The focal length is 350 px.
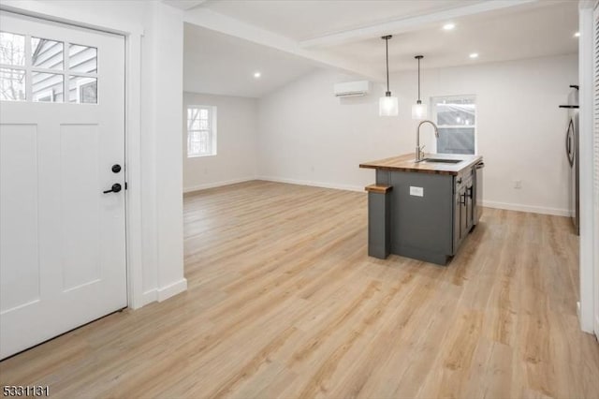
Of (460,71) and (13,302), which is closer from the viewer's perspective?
(13,302)

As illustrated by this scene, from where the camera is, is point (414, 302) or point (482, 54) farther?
point (482, 54)

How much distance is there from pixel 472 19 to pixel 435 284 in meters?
2.62

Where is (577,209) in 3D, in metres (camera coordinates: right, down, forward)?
(3.57, 0.13, 4.53)

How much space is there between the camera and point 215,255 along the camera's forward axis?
12.8 ft

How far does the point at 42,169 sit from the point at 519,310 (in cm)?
342

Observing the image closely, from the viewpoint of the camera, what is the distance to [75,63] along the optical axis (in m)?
2.28

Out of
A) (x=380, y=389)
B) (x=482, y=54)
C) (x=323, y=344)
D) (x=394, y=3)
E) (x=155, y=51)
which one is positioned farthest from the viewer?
(x=482, y=54)

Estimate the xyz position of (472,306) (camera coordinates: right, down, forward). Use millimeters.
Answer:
(1331, 826, 2721)

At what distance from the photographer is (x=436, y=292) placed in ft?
9.72

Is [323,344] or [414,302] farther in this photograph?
[414,302]

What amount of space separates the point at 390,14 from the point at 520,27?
5.64ft

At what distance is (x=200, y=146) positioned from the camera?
853 cm

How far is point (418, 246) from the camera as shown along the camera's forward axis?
146 inches

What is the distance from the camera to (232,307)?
8.91 ft

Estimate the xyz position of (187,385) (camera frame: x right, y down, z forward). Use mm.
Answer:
(-590, 979, 1860)

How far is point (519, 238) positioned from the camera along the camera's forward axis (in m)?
4.45

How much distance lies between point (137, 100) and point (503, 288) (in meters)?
3.32

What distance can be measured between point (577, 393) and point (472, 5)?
323 centimetres

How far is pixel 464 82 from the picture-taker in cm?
628

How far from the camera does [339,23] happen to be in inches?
154

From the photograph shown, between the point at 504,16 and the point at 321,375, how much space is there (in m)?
3.88

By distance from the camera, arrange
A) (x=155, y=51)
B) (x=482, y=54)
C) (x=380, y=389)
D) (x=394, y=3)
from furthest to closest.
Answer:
(x=482, y=54)
(x=394, y=3)
(x=155, y=51)
(x=380, y=389)
